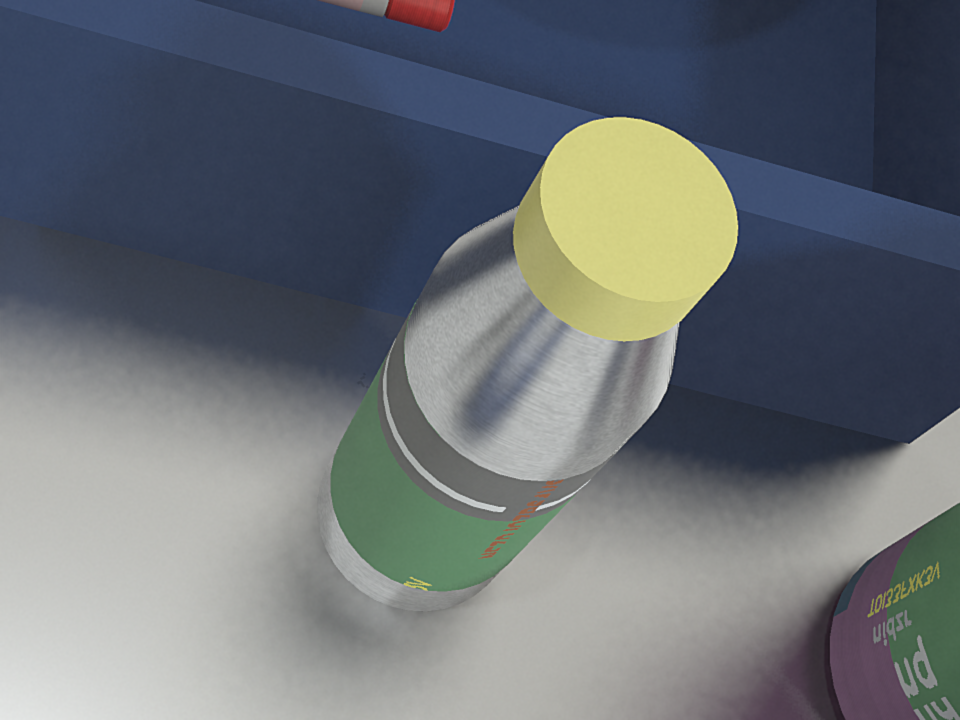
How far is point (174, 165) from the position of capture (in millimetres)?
318

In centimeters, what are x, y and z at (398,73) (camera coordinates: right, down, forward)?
(-1.5, -5.3, 29.7)

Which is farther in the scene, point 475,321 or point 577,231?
point 475,321

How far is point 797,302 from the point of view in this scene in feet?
1.10

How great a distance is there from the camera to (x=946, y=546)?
314mm

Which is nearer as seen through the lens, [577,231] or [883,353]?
[577,231]

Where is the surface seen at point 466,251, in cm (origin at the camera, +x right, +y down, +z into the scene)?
(-0.2, -1.7, 25.3)

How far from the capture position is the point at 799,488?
37.2 cm

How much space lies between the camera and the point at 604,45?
1.337 ft

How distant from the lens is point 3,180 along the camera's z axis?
0.33m

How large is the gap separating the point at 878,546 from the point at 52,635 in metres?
0.19

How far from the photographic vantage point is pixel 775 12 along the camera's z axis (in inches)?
16.88

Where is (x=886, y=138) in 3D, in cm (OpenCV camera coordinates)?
(10.5, -5.7, 41.2)

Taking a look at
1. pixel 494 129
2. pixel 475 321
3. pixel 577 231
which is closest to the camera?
pixel 577 231

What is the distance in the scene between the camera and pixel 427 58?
390 mm

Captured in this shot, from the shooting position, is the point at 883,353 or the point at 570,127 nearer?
the point at 570,127

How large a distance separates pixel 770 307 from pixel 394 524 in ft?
0.32

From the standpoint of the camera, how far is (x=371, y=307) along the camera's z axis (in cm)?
36.0

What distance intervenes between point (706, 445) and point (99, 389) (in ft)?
0.45

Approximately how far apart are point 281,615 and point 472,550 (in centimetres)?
5.1

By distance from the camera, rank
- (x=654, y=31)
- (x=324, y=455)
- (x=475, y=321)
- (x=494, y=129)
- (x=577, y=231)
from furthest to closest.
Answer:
(x=654, y=31) > (x=324, y=455) > (x=494, y=129) > (x=475, y=321) > (x=577, y=231)

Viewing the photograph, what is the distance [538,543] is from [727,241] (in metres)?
0.14
